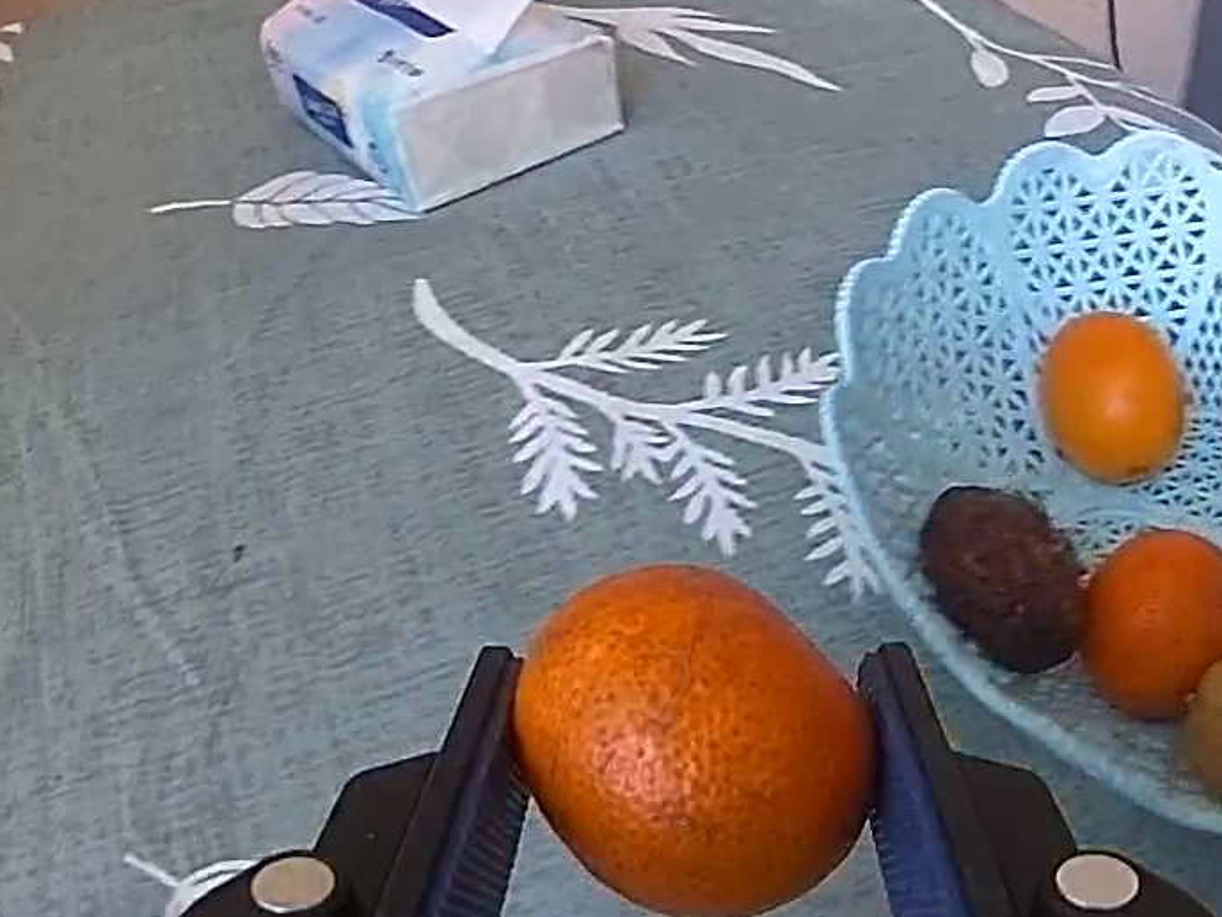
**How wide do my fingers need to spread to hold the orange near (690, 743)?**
The orange near (690, 743): about 3.8 centimeters.

